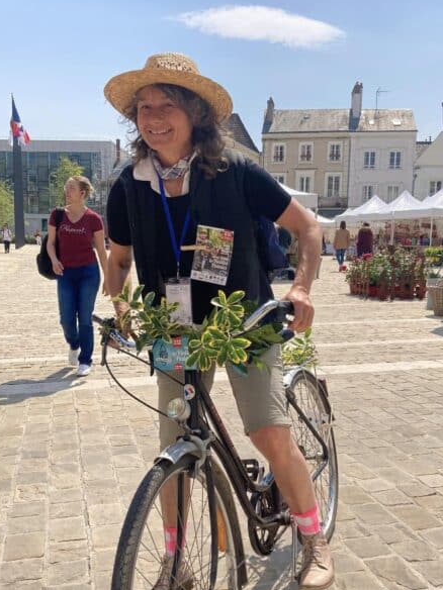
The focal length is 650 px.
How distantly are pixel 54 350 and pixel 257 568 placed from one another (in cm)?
579

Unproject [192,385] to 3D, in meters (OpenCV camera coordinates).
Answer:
(-0.09, 0.29, 2.09)

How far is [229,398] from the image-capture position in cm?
580

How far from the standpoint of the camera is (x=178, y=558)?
7.01 feet

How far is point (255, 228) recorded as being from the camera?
95.1 inches

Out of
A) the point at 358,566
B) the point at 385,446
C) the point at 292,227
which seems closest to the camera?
the point at 292,227

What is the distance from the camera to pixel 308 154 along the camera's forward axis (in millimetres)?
62816

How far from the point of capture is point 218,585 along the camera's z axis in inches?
82.4

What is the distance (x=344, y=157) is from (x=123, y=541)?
6313cm

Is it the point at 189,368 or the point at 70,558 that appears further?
the point at 70,558

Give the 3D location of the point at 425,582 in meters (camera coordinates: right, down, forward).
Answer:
(0.88, 1.24, 2.73)

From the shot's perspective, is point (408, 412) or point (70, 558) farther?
point (408, 412)

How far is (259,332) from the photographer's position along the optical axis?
2.15m

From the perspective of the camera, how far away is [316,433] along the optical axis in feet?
9.97

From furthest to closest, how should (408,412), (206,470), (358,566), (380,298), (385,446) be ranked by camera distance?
(380,298)
(408,412)
(385,446)
(358,566)
(206,470)

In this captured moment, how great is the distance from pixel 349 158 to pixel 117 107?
203ft

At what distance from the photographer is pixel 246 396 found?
2324 millimetres

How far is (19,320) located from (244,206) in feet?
30.6

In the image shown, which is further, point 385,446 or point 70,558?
point 385,446

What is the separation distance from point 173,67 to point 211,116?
228 mm

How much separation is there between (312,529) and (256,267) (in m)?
1.07

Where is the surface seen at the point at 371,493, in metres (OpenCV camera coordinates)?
(0.88, 1.16, 3.71)

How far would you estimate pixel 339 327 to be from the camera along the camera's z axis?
996 cm
